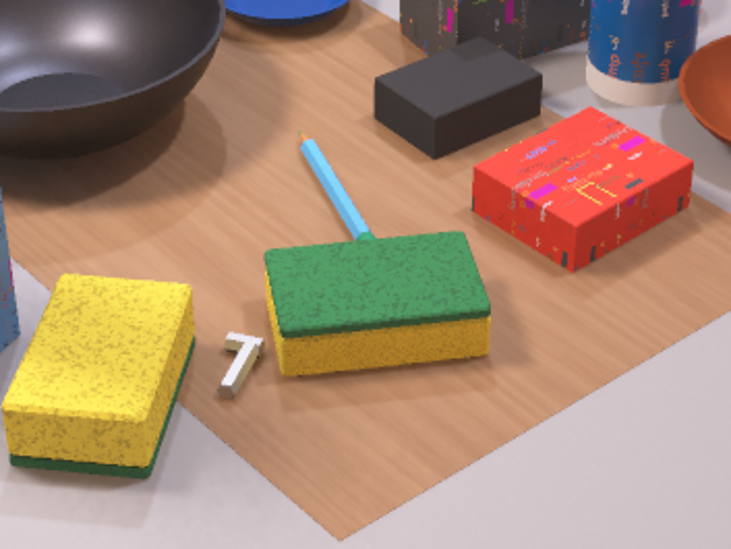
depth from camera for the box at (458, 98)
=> 100.8 centimeters
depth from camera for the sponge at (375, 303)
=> 86.2 centimeters
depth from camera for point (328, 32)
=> 112.1 centimeters
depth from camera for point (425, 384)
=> 86.2 centimeters
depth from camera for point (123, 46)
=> 108.1 centimeters
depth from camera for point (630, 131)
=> 97.9 centimeters
